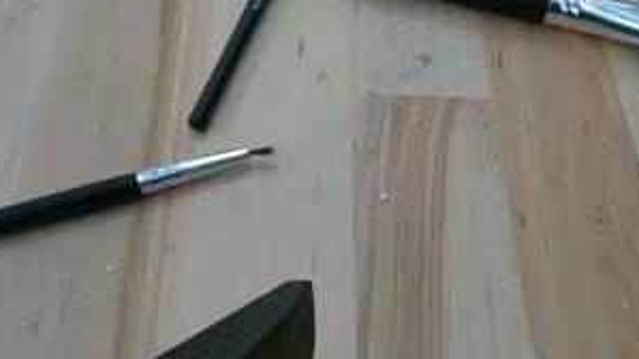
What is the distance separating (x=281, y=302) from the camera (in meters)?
0.098

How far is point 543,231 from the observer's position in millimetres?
181

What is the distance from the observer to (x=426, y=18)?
227mm

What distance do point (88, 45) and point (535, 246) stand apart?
142 millimetres

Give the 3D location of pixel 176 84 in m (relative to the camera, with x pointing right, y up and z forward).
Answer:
(-0.040, 0.027, 0.210)

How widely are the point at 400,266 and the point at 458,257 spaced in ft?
0.051

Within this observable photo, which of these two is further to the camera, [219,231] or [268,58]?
[268,58]

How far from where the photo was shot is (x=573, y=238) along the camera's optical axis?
18.0 centimetres

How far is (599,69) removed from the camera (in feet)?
0.705

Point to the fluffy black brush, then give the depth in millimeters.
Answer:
[605,13], 214 millimeters

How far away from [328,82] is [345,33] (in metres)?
0.022

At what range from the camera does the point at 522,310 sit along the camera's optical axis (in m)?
0.169

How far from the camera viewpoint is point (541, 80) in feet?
0.694

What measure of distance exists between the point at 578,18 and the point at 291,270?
12.5cm

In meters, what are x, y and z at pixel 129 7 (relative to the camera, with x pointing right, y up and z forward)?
(-0.057, 0.053, 0.227)

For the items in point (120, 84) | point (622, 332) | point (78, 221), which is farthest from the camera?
point (120, 84)

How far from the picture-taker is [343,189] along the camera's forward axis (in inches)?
7.47

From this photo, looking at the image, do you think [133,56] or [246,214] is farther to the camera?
[133,56]
